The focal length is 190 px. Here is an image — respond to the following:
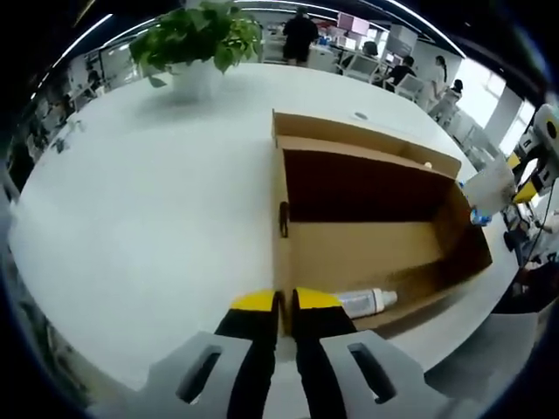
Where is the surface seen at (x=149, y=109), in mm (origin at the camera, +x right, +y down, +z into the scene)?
(-409, -295, 380)

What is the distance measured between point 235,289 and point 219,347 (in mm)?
127

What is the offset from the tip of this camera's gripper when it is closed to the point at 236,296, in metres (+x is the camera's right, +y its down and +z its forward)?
(-0.048, 0.039, 0.043)

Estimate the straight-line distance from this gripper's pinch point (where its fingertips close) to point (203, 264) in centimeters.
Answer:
10.5

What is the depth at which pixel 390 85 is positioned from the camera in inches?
84.23

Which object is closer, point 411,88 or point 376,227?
point 376,227

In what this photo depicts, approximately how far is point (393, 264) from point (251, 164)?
25.1cm

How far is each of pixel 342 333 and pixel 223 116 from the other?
0.43 m

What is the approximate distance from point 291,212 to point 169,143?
0.27m

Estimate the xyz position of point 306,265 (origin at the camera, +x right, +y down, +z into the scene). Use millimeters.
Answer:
(21, 62, 190)

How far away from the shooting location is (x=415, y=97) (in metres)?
2.15

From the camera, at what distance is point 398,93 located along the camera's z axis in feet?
6.97

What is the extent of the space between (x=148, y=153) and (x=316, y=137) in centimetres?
32.3

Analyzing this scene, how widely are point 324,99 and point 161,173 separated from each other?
497mm

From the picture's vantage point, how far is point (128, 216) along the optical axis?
0.636 ft

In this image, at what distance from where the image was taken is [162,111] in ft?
1.22

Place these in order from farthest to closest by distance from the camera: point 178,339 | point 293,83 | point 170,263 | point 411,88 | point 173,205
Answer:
point 411,88, point 293,83, point 173,205, point 170,263, point 178,339

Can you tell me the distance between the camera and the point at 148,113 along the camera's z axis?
1.194 feet

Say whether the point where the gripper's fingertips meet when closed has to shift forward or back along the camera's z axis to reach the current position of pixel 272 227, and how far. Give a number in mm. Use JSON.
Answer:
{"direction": "forward", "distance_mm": 94}

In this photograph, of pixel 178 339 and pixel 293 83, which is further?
pixel 293 83

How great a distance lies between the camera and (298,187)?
202 mm

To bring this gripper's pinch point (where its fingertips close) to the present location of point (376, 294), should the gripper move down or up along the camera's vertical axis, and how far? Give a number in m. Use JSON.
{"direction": "down", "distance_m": 0.037}

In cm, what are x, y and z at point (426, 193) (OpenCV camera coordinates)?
(22.0, -2.3, 22.7)

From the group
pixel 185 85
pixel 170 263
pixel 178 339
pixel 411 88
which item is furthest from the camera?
pixel 411 88

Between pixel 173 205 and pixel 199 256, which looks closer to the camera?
pixel 199 256

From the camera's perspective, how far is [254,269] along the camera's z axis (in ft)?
0.61

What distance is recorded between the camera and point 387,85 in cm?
222.2
